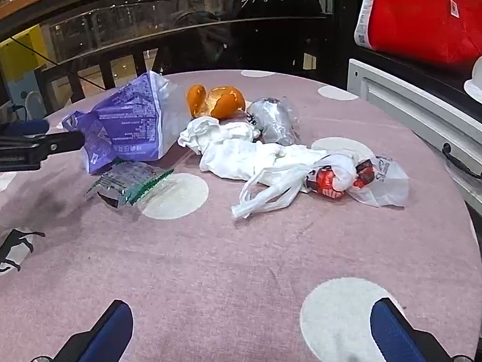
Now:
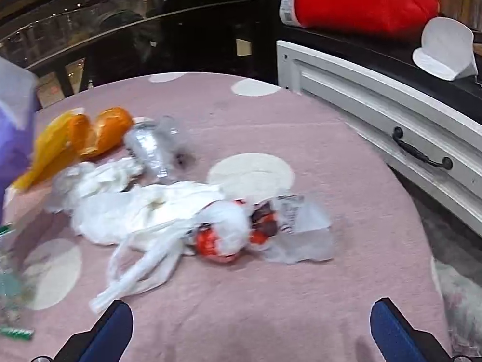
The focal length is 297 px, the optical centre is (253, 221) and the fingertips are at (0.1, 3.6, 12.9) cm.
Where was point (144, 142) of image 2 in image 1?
[269, 111]
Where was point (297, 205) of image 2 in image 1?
[388, 162]
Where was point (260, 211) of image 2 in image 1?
[363, 164]
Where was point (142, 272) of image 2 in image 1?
[273, 194]
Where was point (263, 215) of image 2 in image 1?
[365, 167]
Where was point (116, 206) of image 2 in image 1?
[247, 150]
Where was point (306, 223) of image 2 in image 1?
[393, 174]
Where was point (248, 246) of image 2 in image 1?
[351, 188]
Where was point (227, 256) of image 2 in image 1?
[338, 192]
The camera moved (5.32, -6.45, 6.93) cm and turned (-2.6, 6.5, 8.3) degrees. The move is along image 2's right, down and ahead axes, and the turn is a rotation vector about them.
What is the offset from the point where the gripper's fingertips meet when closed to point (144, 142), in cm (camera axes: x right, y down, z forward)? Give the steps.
Match in image 1: (269, 111)
Lens distortion: too large to triangulate
Depth by eye: about 22.1 cm
Right of the camera: about -8.7 cm
Down from the camera: about -6.3 cm
From the fingertips = (right, down, depth) - fingertips = (-8.7, -6.3, 22.1) - (0.1, 3.6, 12.9) = (-8.8, -9.9, 9.2) cm
Between the fingers? no
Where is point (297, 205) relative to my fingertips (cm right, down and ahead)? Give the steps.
Match in image 1: (388, 162)
Lens distortion: too large to triangulate
Depth by eye: about 16.5 cm
Right of the camera = (x - centre x) * depth / focal length = (297 - 253) * 16.5 / 297 = 2.4 cm
Down from the camera = (y - centre y) * depth / focal length = (205 - 221) * 16.5 / 297 = -0.9 cm
From the fingertips = (right, down, depth) - fingertips = (2.4, -0.9, 16.5) - (0.1, 3.6, 12.9) = (2.3, -4.5, 3.6) cm
Between the fingers? no
